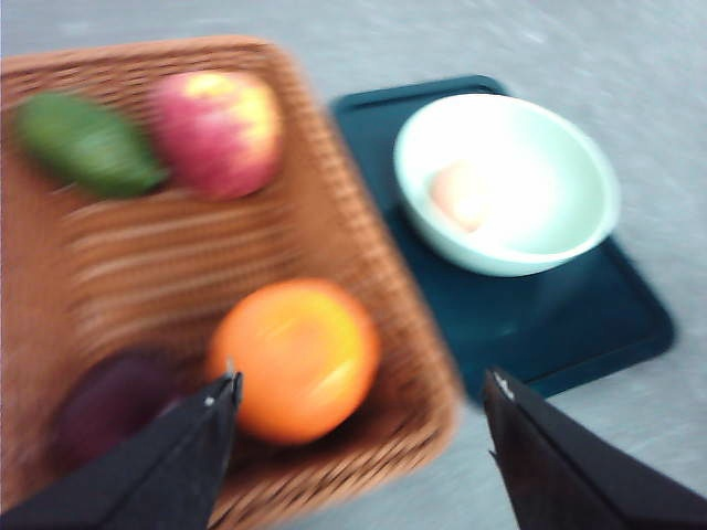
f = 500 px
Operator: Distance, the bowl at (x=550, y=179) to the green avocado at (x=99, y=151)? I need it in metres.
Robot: 0.299 m
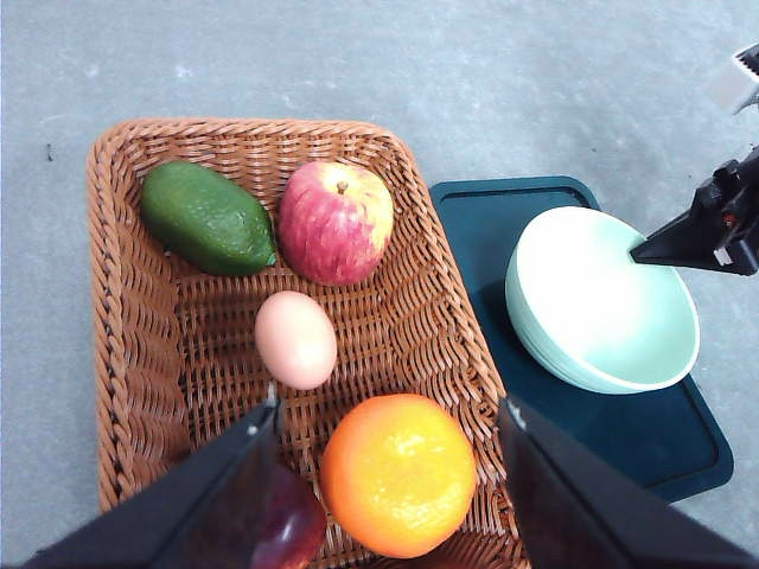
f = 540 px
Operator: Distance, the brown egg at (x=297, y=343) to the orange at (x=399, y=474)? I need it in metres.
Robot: 0.090 m
